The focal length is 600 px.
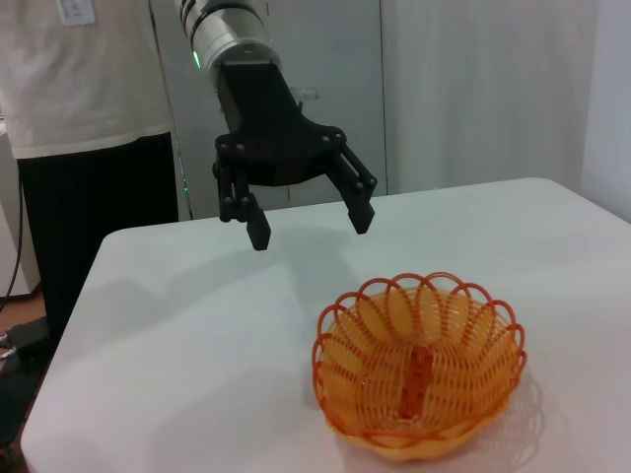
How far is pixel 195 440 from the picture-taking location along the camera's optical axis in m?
0.408

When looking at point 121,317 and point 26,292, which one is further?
point 26,292

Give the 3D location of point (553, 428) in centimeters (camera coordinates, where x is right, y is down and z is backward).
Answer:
(15.5, 12.8, -40.4)

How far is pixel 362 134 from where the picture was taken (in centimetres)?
188.8

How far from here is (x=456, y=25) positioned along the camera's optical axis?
3.863 feet

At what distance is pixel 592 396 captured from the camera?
43.1cm

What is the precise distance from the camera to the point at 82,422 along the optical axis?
43.1cm

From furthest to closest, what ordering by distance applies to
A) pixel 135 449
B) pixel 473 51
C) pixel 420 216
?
pixel 473 51 > pixel 420 216 > pixel 135 449

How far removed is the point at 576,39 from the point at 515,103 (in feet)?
0.652

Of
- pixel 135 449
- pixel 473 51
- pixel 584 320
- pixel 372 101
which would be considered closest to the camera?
pixel 135 449

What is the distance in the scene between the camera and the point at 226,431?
0.416 meters

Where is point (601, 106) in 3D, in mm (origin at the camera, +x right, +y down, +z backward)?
(353, -166, -761)

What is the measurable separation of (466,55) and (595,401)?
2.836 ft

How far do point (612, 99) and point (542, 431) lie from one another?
496 millimetres

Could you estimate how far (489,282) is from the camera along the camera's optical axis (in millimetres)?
591

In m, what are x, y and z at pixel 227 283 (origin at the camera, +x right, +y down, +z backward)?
(-0.098, 0.047, -0.615)

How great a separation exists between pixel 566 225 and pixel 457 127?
585 millimetres

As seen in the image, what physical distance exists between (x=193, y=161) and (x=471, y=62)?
0.950 meters

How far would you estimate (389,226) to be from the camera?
0.731 m

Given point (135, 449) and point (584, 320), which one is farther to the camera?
point (584, 320)

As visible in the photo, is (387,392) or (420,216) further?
(420,216)

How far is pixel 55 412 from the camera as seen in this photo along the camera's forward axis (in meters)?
0.443

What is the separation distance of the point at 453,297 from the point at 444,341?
3.7 centimetres
